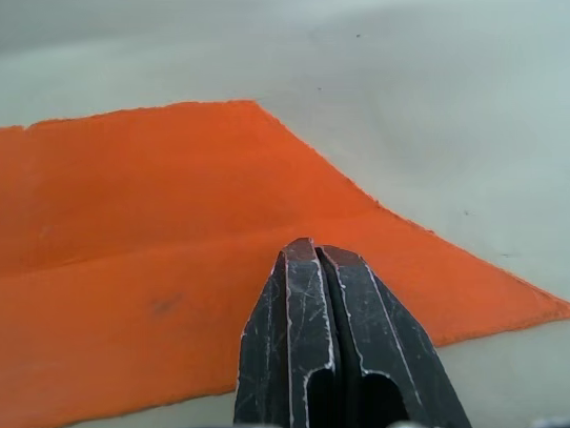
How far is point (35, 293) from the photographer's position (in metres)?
0.10

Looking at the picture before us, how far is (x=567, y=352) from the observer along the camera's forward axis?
95 millimetres

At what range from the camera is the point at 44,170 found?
128 mm

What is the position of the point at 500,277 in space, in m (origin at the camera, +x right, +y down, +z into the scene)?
(0.056, 0.016, 0.105)

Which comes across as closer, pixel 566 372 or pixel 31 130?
pixel 566 372

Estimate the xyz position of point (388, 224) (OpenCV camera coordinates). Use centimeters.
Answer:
(2.9, 0.3, 11.7)

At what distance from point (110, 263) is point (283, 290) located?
0.06 metres

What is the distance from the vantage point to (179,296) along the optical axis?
0.10 meters

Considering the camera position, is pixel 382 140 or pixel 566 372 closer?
pixel 566 372

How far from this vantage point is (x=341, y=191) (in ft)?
0.41

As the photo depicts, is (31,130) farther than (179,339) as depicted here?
Yes

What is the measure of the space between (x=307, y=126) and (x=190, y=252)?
2.65 inches

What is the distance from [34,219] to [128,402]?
62 millimetres

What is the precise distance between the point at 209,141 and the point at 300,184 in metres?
0.04

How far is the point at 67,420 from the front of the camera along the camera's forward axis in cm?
8.4

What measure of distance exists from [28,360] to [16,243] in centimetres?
3.6

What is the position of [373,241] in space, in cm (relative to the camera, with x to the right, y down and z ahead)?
(2.4, 0.7, 11.1)

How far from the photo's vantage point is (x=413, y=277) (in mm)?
103

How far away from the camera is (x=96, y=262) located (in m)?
0.11

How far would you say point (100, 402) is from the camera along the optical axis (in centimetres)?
8.7

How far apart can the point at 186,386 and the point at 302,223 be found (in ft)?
0.17
